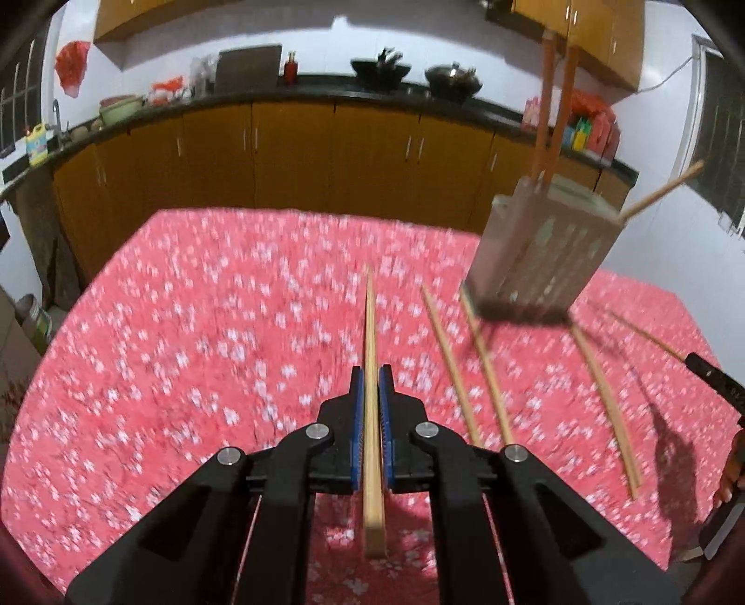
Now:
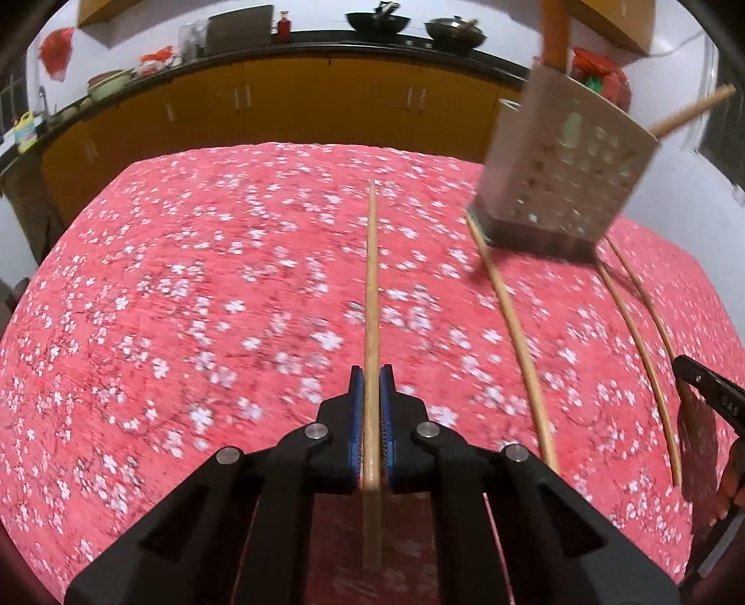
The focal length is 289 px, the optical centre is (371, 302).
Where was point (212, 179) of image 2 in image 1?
[245, 247]
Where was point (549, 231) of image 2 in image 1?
[526, 305]
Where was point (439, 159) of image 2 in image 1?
[439, 234]
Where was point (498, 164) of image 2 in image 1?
[486, 253]
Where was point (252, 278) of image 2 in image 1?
[298, 348]
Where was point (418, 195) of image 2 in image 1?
[422, 273]
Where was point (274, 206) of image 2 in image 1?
[306, 280]
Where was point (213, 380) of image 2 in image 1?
[278, 426]
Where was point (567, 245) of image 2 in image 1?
[541, 313]
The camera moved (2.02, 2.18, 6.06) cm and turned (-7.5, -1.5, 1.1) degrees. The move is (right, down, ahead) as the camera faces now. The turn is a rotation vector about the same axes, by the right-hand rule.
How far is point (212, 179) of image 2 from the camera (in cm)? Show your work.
In image 1: (245, 247)
Lens distortion: too large to triangulate
Depth by eye ≈ 23.4 cm
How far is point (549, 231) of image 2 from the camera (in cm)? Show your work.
In image 1: (526, 305)
Lens distortion: too large to triangulate
Depth by eye ≈ 19.4 cm
